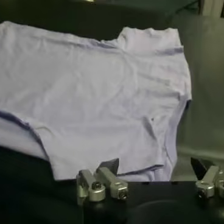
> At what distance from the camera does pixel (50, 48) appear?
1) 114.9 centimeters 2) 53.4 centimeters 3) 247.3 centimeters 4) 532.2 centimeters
2)
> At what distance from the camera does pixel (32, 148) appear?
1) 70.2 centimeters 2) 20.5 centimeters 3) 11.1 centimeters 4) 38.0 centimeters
4)
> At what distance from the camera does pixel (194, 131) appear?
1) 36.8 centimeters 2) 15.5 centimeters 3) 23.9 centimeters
1)
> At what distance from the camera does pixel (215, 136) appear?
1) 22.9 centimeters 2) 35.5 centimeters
2)
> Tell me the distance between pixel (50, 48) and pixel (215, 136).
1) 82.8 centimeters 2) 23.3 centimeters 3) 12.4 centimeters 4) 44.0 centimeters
4)
